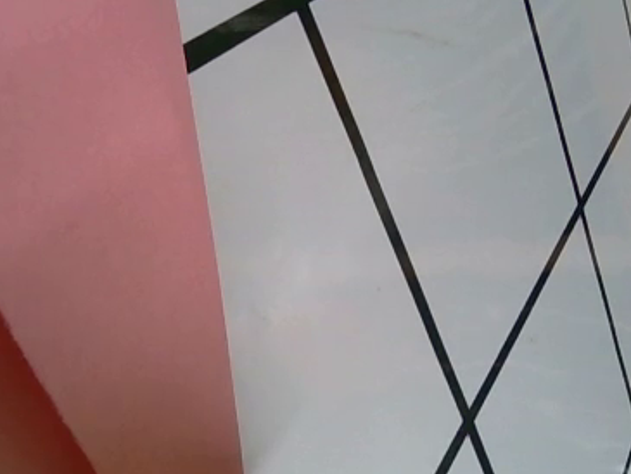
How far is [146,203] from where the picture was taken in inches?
3.33

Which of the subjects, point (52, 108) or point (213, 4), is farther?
point (213, 4)

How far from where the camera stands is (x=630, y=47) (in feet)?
0.924

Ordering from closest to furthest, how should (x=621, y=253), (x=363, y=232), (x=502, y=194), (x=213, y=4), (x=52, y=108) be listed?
(x=52, y=108)
(x=213, y=4)
(x=363, y=232)
(x=502, y=194)
(x=621, y=253)

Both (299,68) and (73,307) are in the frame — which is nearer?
(73,307)

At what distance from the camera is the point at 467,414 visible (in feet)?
0.517

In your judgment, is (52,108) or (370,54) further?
(370,54)

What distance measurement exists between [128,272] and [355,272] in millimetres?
55

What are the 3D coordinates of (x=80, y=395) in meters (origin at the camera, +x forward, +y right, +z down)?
(0.077, -0.027, 0.018)

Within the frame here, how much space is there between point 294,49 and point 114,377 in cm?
6.5

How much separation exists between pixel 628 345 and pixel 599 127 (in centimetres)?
8.3

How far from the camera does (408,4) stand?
5.86 inches

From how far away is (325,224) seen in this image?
0.122 metres

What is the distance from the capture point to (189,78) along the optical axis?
0.100 m

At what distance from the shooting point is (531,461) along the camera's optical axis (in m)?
0.184

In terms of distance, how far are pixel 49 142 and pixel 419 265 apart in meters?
0.089

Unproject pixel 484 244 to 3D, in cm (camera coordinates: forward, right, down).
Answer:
(16.9, 4.2, 0.2)

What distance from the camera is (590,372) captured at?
0.223 meters

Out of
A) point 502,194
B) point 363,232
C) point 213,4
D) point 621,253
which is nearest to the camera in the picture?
point 213,4

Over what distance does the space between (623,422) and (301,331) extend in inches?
7.23

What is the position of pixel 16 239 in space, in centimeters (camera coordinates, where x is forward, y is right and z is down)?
(7.0, -3.1, 0.0)

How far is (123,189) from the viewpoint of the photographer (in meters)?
0.082
